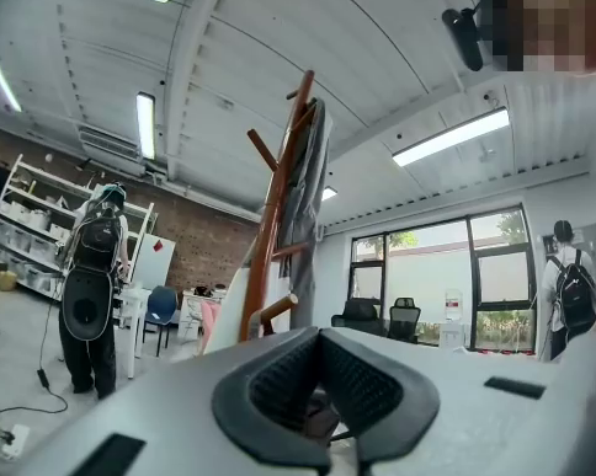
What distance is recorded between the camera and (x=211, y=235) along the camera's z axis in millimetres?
3847

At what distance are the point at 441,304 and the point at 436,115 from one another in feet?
9.273

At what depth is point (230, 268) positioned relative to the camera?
3950 millimetres

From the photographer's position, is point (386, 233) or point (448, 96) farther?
point (386, 233)

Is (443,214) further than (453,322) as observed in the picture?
Yes

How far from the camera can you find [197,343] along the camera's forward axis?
256.6 centimetres

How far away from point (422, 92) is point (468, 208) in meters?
2.112

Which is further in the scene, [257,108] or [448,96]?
[257,108]

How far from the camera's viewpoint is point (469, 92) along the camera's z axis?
3.241 feet

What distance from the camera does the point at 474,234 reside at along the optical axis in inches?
91.04

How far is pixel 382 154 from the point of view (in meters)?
2.183

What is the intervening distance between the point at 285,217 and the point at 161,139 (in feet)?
10.992

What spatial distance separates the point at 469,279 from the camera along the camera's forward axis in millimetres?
2207

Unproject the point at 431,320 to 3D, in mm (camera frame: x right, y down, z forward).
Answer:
(2233, 1416, 2511)

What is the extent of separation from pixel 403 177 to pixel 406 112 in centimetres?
123.3

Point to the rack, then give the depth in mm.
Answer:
(276, 223), 347 mm

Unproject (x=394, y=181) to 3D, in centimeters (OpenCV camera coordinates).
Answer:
(152.7, -92.1, 265.9)

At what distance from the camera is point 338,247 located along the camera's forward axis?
4.506 metres
